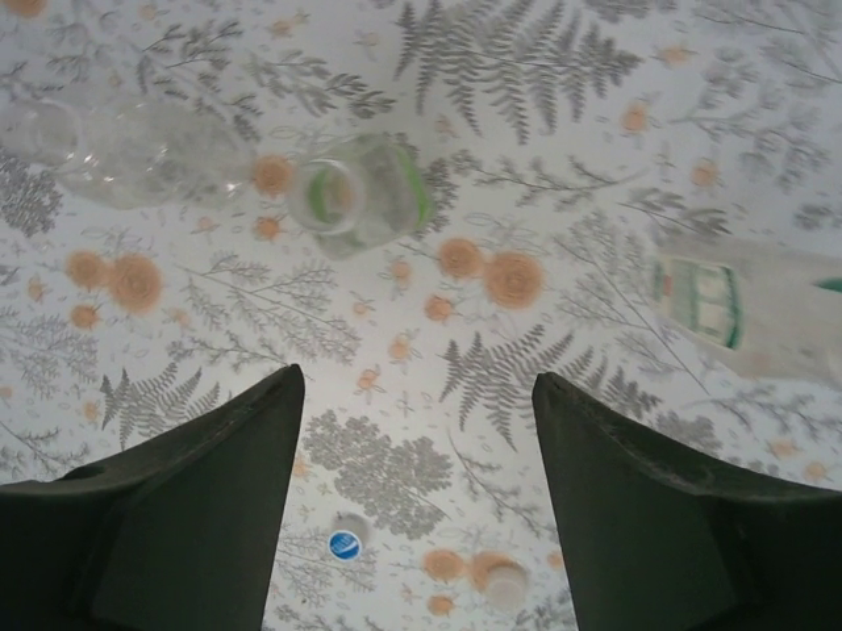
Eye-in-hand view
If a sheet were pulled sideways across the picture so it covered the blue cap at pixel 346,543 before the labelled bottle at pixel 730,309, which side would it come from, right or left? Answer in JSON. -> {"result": "left"}
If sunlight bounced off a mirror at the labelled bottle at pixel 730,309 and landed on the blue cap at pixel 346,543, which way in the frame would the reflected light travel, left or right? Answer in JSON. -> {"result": "left"}
